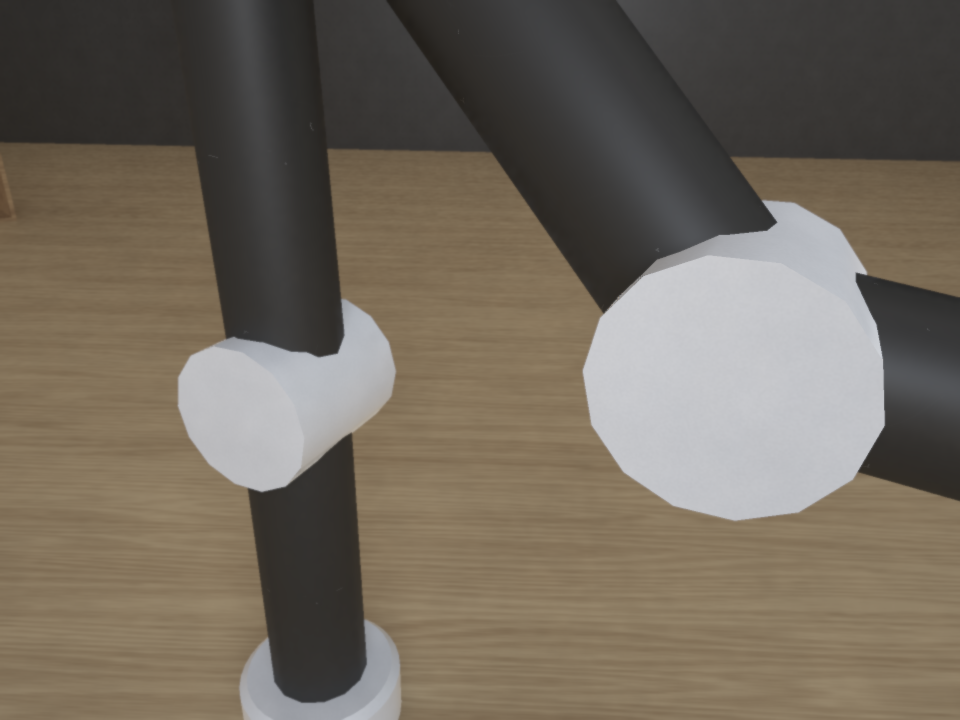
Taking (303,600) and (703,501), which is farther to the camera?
(303,600)

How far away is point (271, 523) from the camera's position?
0.309 m

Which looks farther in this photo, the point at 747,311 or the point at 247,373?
the point at 247,373

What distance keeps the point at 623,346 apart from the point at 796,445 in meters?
0.042

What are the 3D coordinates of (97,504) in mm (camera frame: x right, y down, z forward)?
(-300, 113, 555)

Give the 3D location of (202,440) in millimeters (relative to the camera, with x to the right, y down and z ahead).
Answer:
(-114, 33, 291)

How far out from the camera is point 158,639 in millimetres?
431

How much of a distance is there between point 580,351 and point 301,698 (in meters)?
0.574

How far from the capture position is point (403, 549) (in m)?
0.511

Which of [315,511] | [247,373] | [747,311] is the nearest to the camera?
[747,311]

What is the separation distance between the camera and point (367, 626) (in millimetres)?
396

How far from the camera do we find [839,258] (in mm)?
165

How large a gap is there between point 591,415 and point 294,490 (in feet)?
0.566

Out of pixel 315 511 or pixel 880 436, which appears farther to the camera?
pixel 315 511

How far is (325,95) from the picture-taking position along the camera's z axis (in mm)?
2417

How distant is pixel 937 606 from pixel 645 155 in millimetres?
453

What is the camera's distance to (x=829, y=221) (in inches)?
60.58

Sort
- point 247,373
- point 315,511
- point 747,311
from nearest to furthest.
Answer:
point 747,311 → point 247,373 → point 315,511

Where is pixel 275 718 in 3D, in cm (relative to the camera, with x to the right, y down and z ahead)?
(-9.8, 17.3, 34.1)

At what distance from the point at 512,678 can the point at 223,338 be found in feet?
2.000

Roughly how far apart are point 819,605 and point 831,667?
53 millimetres

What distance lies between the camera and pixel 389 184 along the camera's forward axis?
186.8cm

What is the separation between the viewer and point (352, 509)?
0.326 meters
